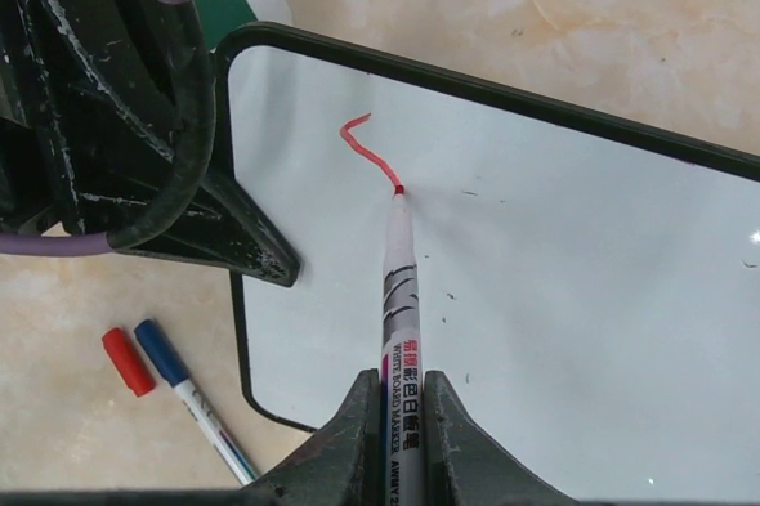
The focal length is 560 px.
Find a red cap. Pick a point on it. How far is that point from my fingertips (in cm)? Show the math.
Where the fingertips would meet: pixel (407, 380), depth ≈ 14.9 cm
Red cap: pixel (124, 357), depth ≈ 32.0 cm
Ahead = object depth − fingertip depth = 32.0 − 14.9 = 17.1 cm
Right of the fingertips ≈ -16.9 cm
Down from the fingertips ≈ 1.0 cm
Straight-line distance = √(ahead² + right² + down²) = √(17.1² + (-16.9)² + 1.0²) = 24.1 cm
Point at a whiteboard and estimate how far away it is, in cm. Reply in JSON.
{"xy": [697, 332], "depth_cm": 20.1}
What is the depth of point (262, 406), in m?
0.296
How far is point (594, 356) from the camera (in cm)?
21.9
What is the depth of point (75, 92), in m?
0.170
